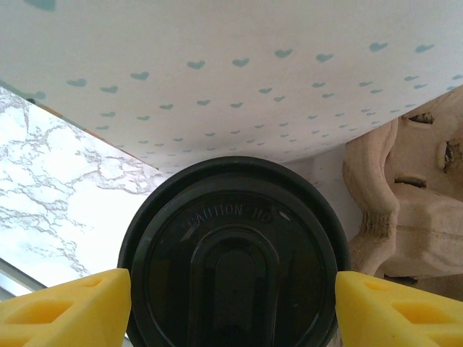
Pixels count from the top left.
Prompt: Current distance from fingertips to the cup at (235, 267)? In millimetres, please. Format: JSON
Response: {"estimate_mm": 5}

